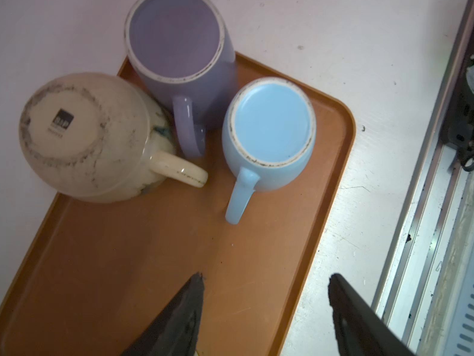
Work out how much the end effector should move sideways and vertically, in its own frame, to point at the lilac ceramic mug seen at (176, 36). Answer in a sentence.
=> The in-plane displacement from the gripper axis to the lilac ceramic mug seen at (176, 36) amounts to 2.6 inches left and 4.1 inches up.
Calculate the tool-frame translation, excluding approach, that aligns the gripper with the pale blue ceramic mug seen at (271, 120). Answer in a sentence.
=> The alignment correction needed for the pale blue ceramic mug seen at (271, 120) in gripper coordinates is 0.1 inches right and 2.3 inches up.
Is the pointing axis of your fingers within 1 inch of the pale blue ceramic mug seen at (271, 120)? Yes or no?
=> no
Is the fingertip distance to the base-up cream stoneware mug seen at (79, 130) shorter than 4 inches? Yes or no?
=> no
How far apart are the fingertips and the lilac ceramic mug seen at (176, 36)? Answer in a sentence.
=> The gap between the jaw tips and the lilac ceramic mug seen at (176, 36) is about 6.7 inches.
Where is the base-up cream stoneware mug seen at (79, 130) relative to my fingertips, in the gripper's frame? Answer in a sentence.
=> The fingertips will meet the base-up cream stoneware mug seen at (79, 130) after a gripper-frame move of 5.0 inches left, 2.0 inches up and 2.8 inches forward.
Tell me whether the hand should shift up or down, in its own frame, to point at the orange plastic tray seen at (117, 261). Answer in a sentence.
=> In the gripper frame, pointing straight at the orange plastic tray seen at (117, 261) requires the gripper to move down.
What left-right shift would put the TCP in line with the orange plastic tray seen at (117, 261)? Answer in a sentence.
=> The off-center distance of the orange plastic tray seen at (117, 261) from the gripper centerline is 6.1 inches left.
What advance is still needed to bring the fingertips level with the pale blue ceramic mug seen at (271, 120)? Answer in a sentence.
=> Moving straight along its axis, the tool tip reaches the level of the pale blue ceramic mug seen at (271, 120) after 2.7 inches.
